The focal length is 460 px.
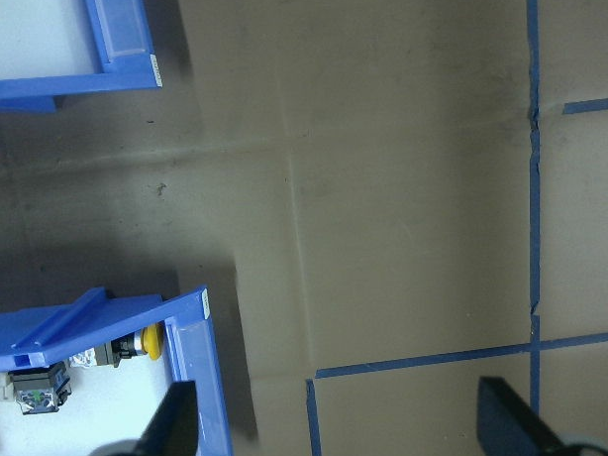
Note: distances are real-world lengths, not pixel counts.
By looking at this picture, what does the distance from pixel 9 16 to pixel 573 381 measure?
0.650 metres

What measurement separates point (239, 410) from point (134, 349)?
142 millimetres

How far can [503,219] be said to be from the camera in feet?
1.488

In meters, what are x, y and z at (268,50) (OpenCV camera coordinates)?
(-0.032, -0.160, 0.410)

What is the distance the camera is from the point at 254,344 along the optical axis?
1.538 feet

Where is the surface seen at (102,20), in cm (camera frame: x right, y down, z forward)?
(-15.6, -16.0, 35.1)

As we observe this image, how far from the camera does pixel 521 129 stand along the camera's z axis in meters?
0.436

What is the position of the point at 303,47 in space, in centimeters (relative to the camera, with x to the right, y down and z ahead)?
(0.0, -16.3, 41.0)

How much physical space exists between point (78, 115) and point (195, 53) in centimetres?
12.1

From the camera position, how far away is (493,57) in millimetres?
421

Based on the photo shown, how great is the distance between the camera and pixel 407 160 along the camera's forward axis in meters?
0.437

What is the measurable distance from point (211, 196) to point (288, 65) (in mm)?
140

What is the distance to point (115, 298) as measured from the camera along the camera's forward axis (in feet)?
1.474

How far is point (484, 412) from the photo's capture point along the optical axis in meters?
0.140

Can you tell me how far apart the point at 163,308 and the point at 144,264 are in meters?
0.082

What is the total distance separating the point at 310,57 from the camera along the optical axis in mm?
413

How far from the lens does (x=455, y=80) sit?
423 mm

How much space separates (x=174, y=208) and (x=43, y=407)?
0.210 meters
